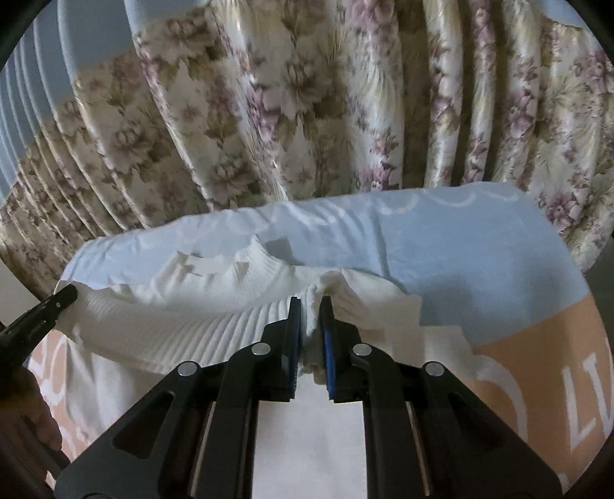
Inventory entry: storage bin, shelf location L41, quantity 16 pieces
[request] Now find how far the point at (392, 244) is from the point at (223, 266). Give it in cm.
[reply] Looks like 20.6cm.
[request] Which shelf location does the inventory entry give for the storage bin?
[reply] The storage bin's shelf location is L41.
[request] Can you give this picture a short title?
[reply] White Garment Before the Gripper
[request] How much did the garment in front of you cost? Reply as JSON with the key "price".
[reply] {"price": "can't tell from the photo"}
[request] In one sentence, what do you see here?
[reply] A white ribbed garment lies on a blue and orange surface in front of my black gripper, with a floral curtain behind it.
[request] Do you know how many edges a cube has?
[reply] A cube has 12 edges.
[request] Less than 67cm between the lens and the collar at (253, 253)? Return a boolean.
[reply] True
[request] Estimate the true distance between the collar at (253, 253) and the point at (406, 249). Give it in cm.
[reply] Close to 18.3cm.
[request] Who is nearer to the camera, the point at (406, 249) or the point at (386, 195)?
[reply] Looks like the point at (406, 249).
